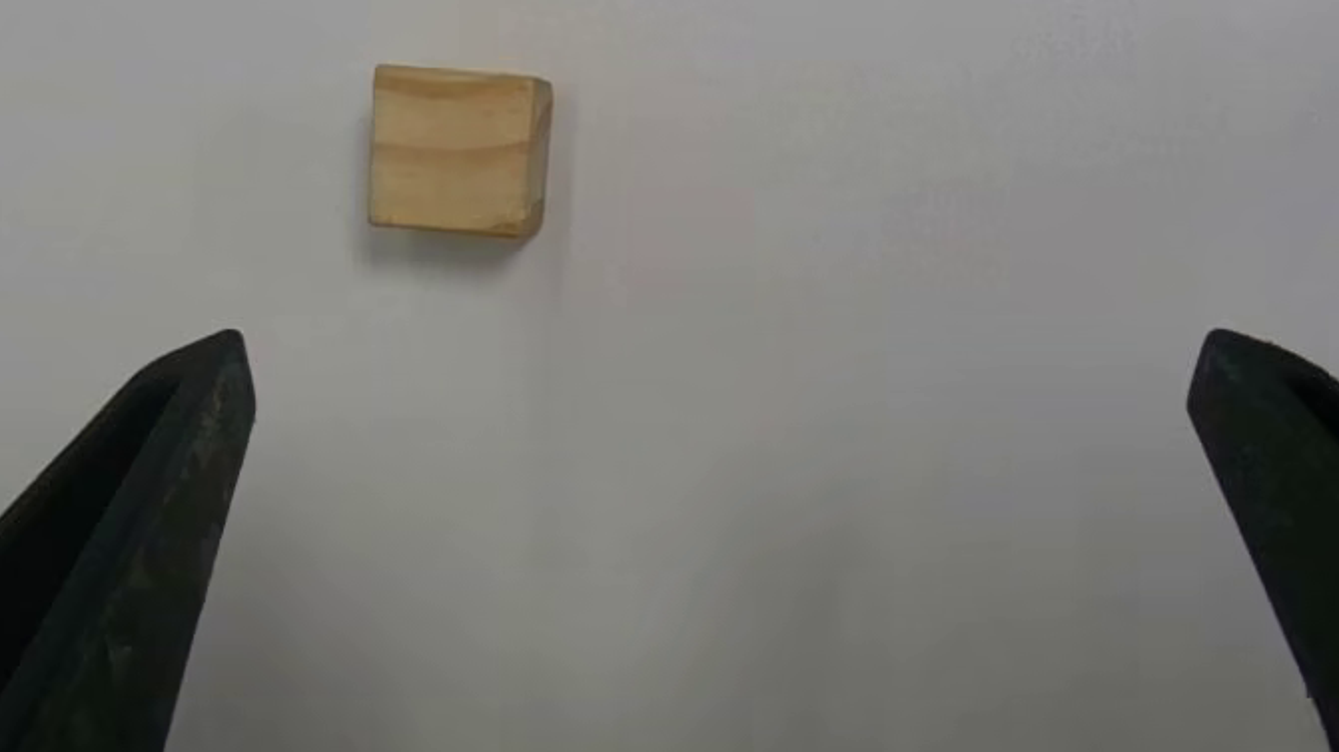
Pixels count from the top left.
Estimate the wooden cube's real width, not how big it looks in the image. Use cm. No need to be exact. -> About 3 centimetres.
